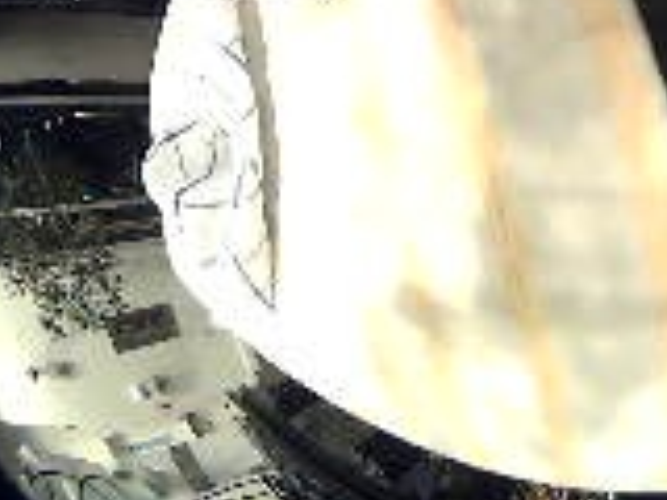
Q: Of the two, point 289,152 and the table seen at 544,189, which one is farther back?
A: Point 289,152.
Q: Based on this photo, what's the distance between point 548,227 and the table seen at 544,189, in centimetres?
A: About 1.6 cm.
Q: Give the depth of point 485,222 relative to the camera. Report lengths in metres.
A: About 0.136 m.
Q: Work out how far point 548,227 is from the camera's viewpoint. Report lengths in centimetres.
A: About 11.1 cm.
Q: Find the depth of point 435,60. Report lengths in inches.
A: About 5.0 in.
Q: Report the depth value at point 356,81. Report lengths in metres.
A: About 0.178 m.
